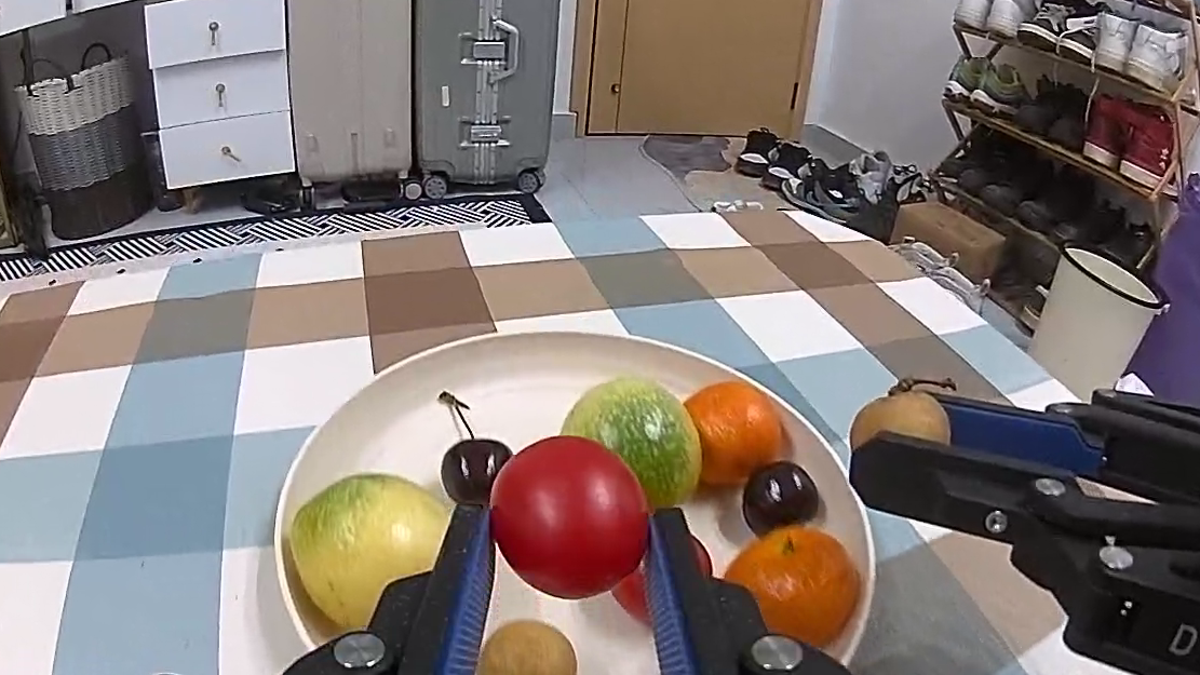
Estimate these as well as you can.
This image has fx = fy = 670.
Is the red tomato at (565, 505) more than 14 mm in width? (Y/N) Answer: Y
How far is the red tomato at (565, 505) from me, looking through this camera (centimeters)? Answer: 11.0
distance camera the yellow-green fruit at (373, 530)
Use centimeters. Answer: 16.5
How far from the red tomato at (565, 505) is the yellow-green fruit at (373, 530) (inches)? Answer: 3.0
